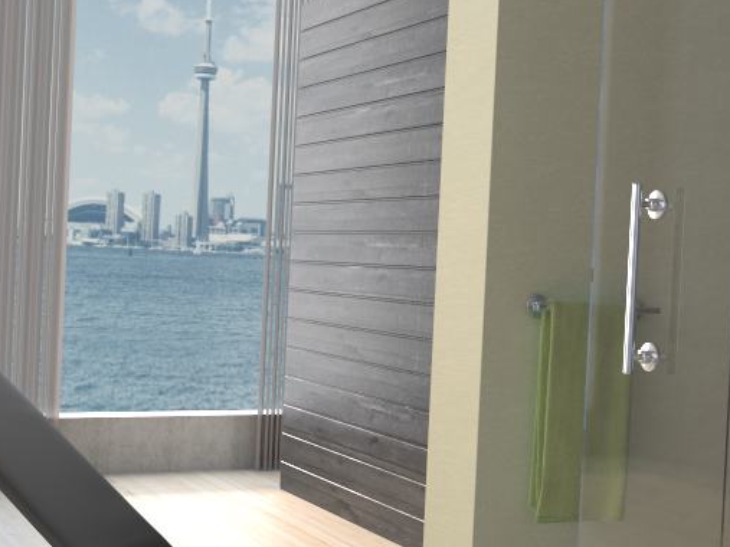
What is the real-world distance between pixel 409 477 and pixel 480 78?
7.89ft

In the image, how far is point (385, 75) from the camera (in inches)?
193

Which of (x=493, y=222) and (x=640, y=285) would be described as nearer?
(x=640, y=285)

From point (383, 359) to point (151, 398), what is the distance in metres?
31.4

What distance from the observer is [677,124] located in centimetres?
195

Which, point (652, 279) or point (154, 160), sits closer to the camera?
point (652, 279)

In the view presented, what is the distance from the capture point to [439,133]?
14.7 feet

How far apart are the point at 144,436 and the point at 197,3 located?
1207 inches

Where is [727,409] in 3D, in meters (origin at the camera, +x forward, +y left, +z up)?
(1.81, -0.53, -0.20)

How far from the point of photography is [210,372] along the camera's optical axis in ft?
116

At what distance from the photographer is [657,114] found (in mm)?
1993

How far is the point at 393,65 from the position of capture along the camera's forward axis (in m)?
4.84

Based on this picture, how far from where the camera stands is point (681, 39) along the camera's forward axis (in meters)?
1.94

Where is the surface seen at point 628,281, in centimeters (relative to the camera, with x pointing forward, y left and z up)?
(196, -41, -1)

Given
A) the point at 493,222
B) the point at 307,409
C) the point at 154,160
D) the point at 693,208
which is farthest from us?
the point at 154,160

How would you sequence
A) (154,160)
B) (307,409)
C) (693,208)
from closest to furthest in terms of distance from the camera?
(693,208)
(307,409)
(154,160)

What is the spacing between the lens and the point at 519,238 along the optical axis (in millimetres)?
2438

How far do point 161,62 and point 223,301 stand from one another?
670 centimetres

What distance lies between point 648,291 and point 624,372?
138 millimetres

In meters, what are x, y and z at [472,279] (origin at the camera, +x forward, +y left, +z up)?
(2.45, -0.21, -0.01)

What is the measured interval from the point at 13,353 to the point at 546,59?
3.80 m

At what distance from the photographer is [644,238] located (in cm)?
201

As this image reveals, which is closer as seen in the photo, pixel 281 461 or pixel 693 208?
pixel 693 208
